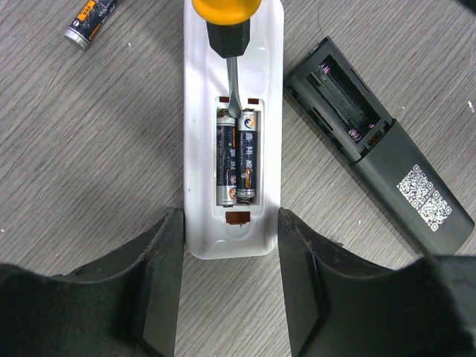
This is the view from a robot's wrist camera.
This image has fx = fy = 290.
**Question:** How long do you think the battery at column 225, row 123 is (metres)? Format: JSON
**Answer:** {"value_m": 0.045}

